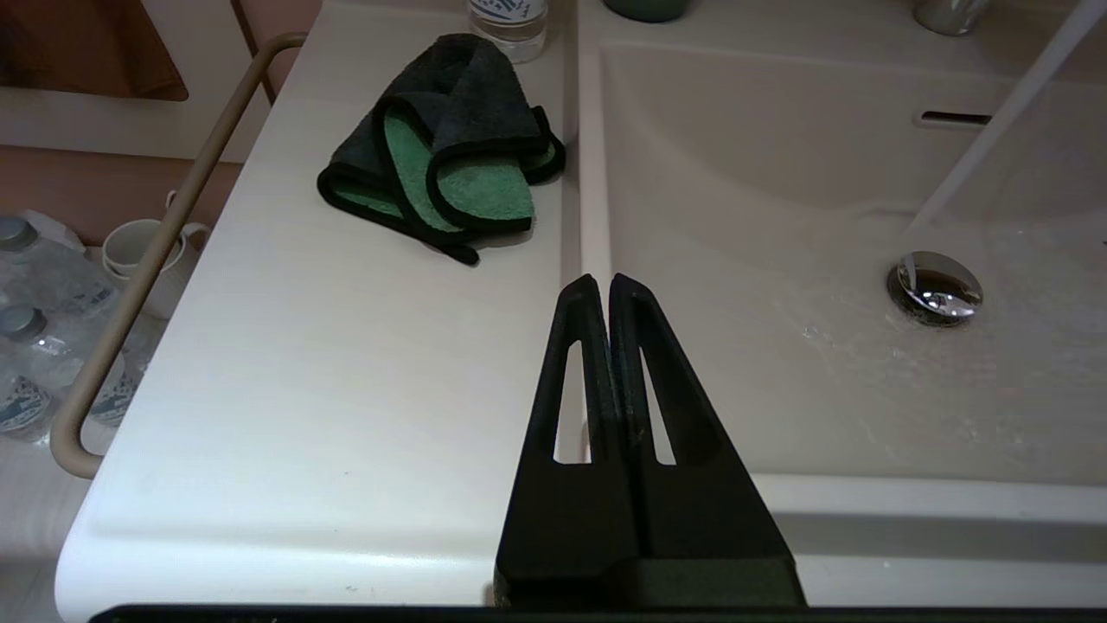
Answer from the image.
Looking through the camera, the sink basin at column 774, row 178 is about 47.5 cm away.
From where the picture was taken, the towel at column 444, row 154 is about 33.6 cm away.
The distance from the camera to the chrome drain plug at column 936, row 292 is 43.4 cm.
The real width of the towel at column 444, row 154 is roughly 12.8 cm.
